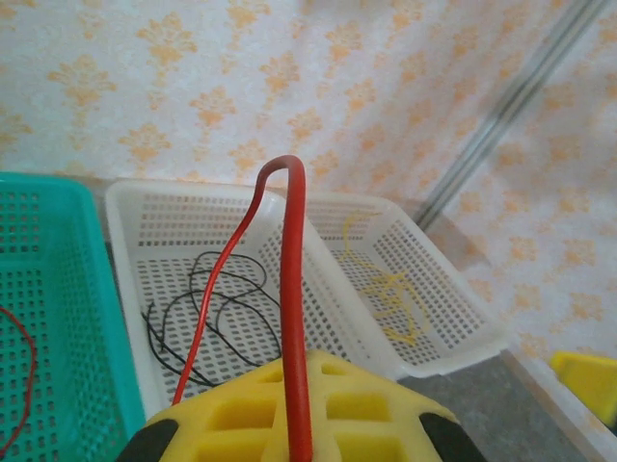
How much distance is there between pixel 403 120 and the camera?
2.127 feet

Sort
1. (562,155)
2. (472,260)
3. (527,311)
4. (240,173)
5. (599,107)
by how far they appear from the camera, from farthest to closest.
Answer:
(472,260), (527,311), (562,155), (599,107), (240,173)

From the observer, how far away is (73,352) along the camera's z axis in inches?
14.49

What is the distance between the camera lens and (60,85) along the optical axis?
374 mm

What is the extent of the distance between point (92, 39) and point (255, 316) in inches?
14.65

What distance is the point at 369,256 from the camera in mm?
765

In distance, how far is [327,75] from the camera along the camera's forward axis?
51.3 centimetres

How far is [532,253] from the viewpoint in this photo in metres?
0.718

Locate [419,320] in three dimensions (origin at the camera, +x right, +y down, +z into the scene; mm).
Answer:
(205, 156, 669)

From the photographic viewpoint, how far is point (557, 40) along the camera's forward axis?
0.656 meters

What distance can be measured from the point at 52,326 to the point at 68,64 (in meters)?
0.270

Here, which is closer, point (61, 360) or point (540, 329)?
point (61, 360)

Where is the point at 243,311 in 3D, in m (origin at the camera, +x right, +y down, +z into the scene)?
(-0.084, 0.110, 0.526)

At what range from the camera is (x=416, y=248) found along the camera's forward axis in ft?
2.325

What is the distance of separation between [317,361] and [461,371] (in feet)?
2.099

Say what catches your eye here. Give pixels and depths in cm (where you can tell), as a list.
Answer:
- thin red cable (290, 289)
- teal plastic basket (67, 318): 39.7 cm

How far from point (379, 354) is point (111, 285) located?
0.962 feet

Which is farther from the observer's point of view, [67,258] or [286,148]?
[286,148]
